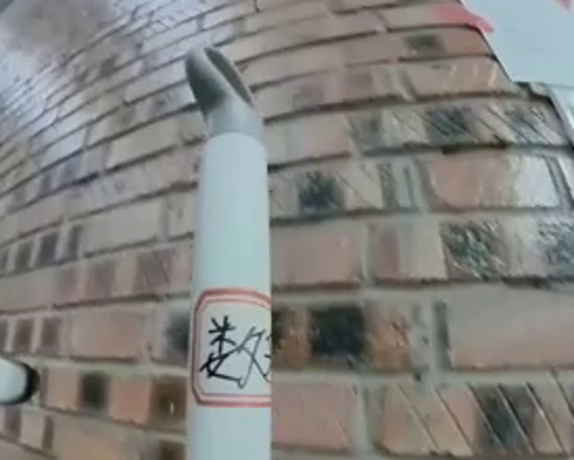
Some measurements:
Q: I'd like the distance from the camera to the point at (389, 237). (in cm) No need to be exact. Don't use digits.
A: twenty-five centimetres
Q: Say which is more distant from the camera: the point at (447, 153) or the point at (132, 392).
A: the point at (447, 153)
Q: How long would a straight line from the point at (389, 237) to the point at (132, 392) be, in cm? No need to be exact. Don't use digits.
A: twenty-six centimetres
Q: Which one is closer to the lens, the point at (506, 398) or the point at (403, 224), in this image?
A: the point at (506, 398)
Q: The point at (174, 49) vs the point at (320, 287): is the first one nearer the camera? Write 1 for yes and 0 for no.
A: 0
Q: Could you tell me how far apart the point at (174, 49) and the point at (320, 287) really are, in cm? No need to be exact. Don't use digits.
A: forty-five centimetres
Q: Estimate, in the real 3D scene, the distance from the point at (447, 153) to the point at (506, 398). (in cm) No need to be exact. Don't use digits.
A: twenty centimetres
